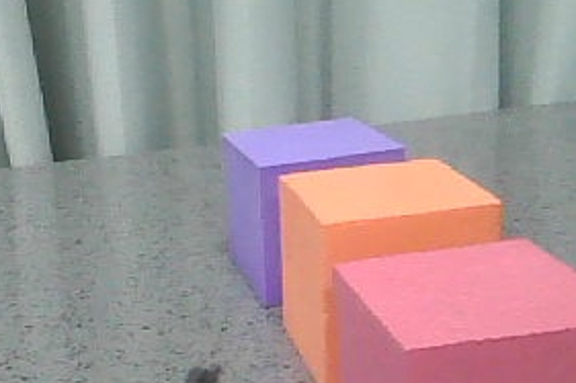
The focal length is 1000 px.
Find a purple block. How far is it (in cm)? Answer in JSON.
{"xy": [261, 154], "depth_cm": 40.3}
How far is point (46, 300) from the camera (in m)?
0.429
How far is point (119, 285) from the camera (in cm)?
43.6
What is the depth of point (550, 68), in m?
0.682
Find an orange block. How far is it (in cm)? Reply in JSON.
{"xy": [388, 207], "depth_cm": 32.1}
